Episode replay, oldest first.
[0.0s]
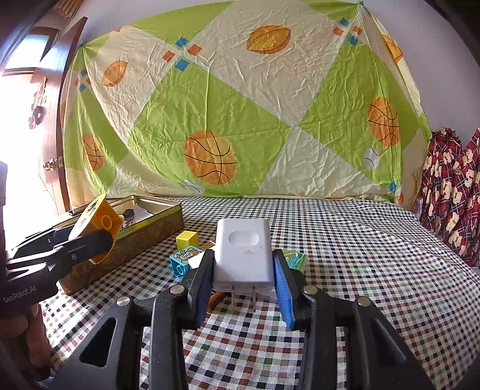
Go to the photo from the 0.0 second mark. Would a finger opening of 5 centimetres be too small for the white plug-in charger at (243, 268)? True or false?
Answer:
False.
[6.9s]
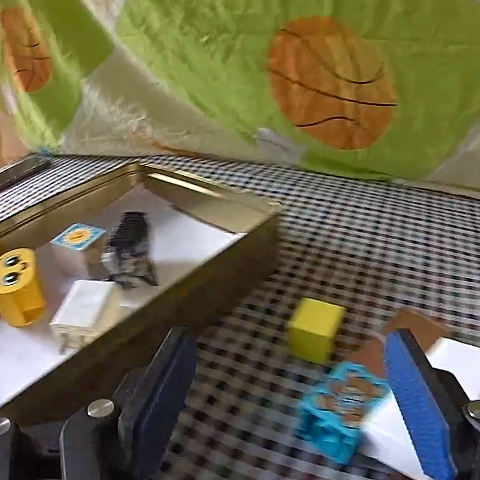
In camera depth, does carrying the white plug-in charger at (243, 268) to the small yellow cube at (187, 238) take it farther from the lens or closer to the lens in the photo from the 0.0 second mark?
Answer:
Farther.
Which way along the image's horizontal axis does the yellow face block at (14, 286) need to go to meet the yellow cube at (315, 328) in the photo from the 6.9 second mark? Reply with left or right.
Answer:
Right.
